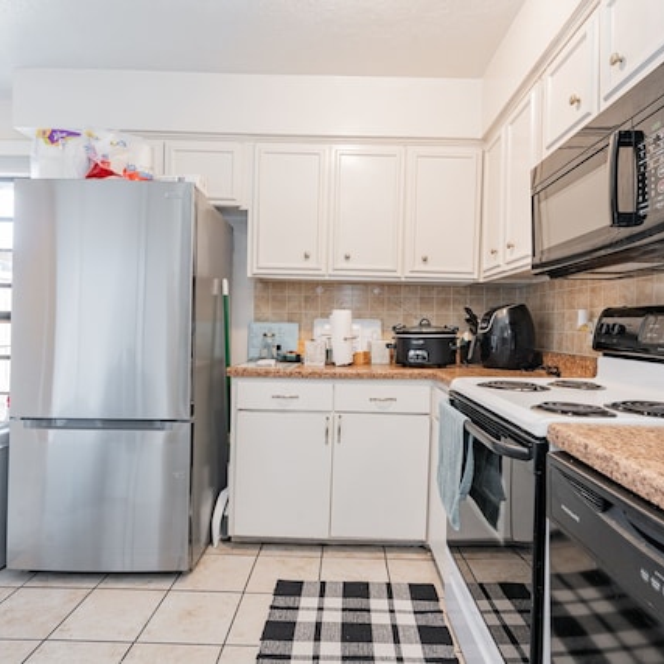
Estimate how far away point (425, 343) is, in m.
2.510
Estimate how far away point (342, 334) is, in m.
2.537
